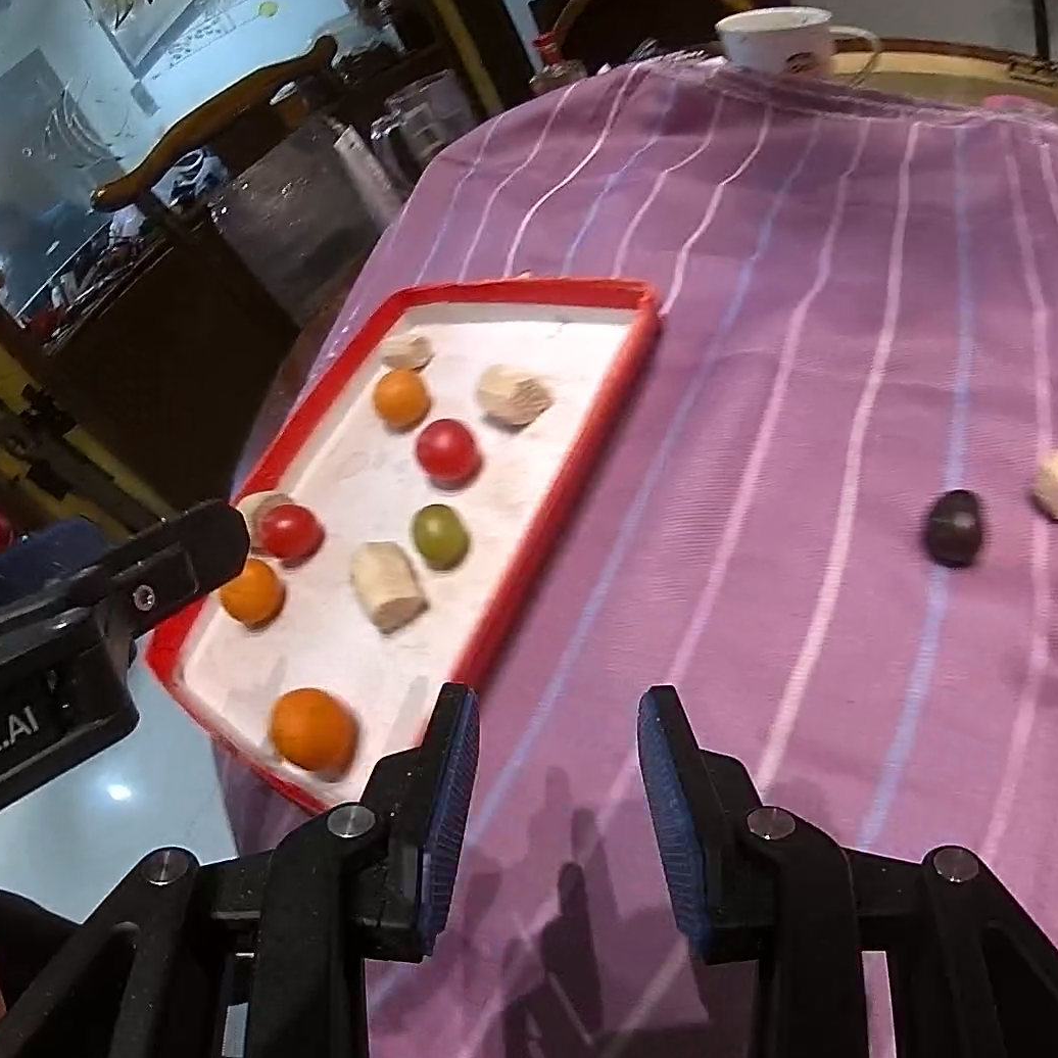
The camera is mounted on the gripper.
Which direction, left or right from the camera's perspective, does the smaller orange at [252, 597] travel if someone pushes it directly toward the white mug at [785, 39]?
Right.
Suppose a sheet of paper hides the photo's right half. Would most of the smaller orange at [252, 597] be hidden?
No.
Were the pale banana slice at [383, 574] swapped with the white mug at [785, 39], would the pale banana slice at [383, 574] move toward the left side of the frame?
No.
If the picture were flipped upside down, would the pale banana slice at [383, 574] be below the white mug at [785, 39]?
No.
